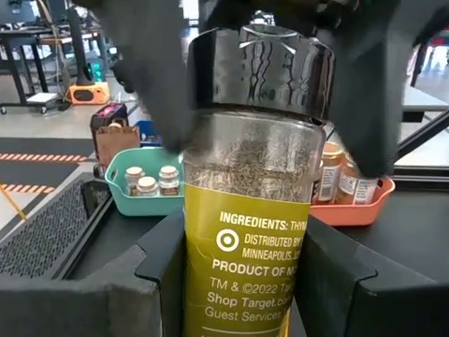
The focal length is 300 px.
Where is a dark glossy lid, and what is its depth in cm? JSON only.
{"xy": [261, 66], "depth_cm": 7.5}
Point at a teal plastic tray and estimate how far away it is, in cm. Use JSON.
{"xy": [152, 158], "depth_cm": 62.3}
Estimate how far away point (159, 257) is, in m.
0.067
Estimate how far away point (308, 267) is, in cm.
8.1
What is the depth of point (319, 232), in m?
0.082
